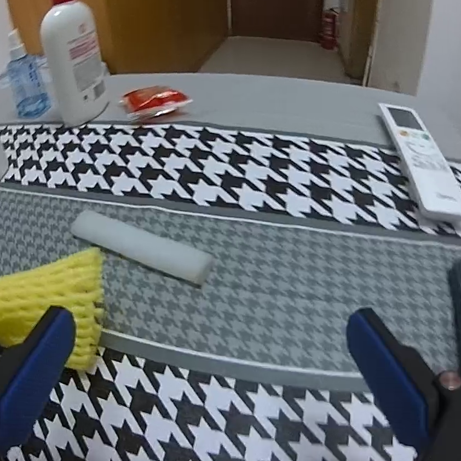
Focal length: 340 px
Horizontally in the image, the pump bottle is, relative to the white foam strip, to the left.
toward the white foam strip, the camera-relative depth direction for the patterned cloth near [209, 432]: farther
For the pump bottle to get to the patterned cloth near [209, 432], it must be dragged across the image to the right.
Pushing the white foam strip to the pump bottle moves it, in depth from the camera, farther
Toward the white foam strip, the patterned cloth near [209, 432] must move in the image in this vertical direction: up.
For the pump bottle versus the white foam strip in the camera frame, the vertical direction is up.
